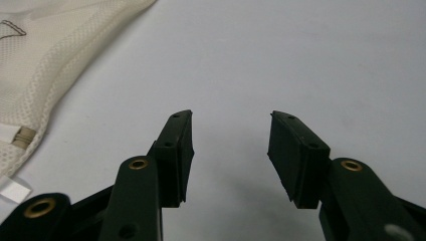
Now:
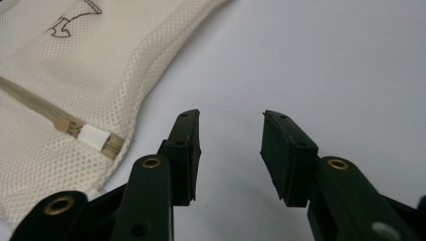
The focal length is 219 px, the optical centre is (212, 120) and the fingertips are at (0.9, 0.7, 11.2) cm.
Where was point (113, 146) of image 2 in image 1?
[24, 137]
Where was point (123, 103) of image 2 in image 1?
[32, 100]
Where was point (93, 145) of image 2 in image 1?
[3, 138]
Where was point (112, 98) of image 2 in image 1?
[21, 97]
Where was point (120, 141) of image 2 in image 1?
[31, 132]
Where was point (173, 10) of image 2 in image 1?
[84, 22]
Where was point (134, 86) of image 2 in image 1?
[44, 86]
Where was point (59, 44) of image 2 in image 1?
out of view
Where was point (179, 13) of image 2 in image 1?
[88, 23]
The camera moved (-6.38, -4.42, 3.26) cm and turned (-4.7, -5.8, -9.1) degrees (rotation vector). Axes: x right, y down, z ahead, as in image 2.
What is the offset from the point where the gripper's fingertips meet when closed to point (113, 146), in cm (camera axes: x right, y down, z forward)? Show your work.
Match in image 1: (24, 137)
Lens distortion: small
Corrected for the turn = (24, 137) rotated by (4.7, 5.8, 9.1) degrees = (60, 92)
Shift in y = 92 - 146 = -54 px
Pixels from centre = 92 - 120 = -28 px
Depth = (focal length · move down - pixels from centre · move ahead) / shift = (219 · (-4.42) - (-28) · 3.26) / (-54) = (-967.98 - (-91.28)) / (-54) = -876.7 / (-54) = 16.2 cm
Right of the camera = (x - centre x) · depth / focal length = (113 - 212) · 16.2 / 219 = -7.3 cm
Down from the camera = (y - centre y) · depth / focal length = (146 - 120) · 16.2 / 219 = 1.9 cm
Offset = (right, down, depth) - fingertips = (-7.3, 1.9, 16.2) - (0.9, 0.7, 11.2) = (-8.2, 1.2, 5.0) cm
Would the fingertips close on that exact spot? no
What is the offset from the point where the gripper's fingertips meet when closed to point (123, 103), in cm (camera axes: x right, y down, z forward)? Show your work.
Match in image 1: (32, 100)
Lens distortion: small
Corrected for the turn = (32, 100) rotated by (4.7, 5.8, 9.1) degrees = (70, 59)
Shift in x = 70 - 123 = -53 px
Pixels from centre = 70 - 212 = -142 px
Depth = (focal length · move right - pixels from centre · move ahead) / shift = (219 · (-6.38) - (-142) · 3.26) / (-53) = (-1397.22 - (-462.92)) / (-53) = -934.3 / (-53) = 17.6 cm
Right of the camera = (x - centre x) · depth / focal length = (123 - 212) · 17.6 / 219 = -7.2 cm
Down from the camera = (y - centre y) · depth / focal length = (103 - 120) · 17.6 / 219 = -1.4 cm
Offset = (right, down, depth) - fingertips = (-7.2, -1.4, 17.6) - (0.9, 0.7, 11.2) = (-8.1, -2.1, 6.4) cm
Would the fingertips close on that exact spot? no
